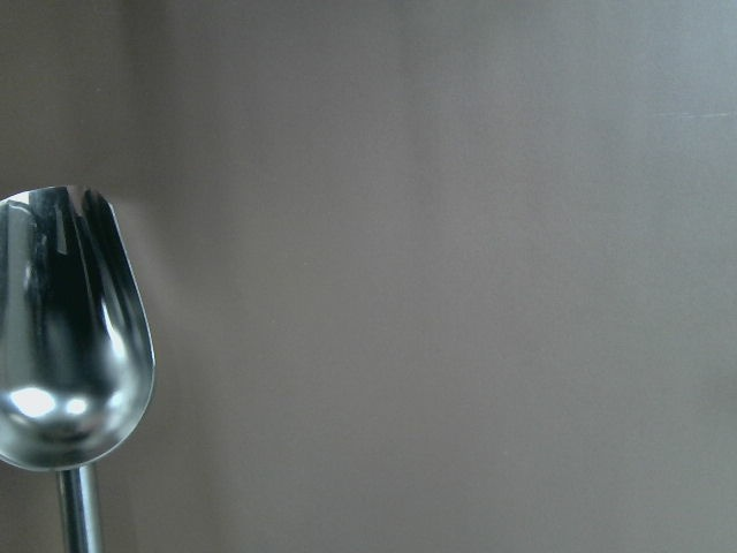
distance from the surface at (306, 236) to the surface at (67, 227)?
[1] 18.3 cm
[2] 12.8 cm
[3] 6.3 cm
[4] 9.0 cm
[2] 12.8 cm
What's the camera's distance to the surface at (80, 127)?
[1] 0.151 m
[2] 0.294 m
[2] 0.294 m
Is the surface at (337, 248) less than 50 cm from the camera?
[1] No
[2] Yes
[2] Yes
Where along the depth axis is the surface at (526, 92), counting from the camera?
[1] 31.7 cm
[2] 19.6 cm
[1] 31.7 cm
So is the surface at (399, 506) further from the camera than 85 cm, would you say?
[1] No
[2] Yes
[1] No
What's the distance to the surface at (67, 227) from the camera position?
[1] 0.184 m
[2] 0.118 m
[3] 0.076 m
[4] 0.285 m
[4] 0.285 m
